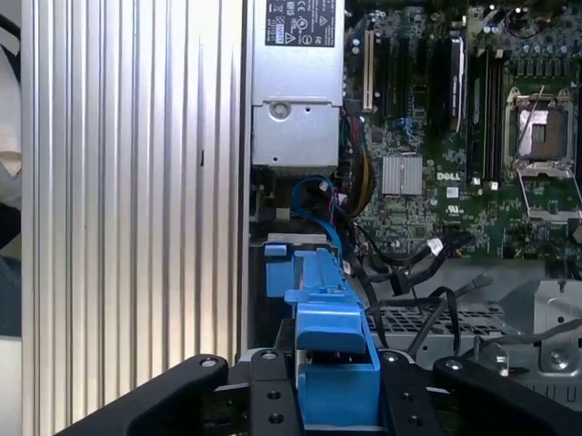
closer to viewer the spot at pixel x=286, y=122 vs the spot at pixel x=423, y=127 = The spot at pixel x=286, y=122.
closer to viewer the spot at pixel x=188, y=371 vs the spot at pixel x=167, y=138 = The spot at pixel x=188, y=371.
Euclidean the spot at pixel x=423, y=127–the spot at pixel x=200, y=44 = 280 millimeters.
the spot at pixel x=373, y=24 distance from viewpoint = 393 millimeters.
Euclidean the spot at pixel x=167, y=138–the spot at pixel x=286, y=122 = 228 millimeters.
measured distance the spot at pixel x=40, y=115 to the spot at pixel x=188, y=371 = 463 millimeters.
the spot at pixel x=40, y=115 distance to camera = 431 millimeters.
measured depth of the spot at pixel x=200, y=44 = 429 millimeters.
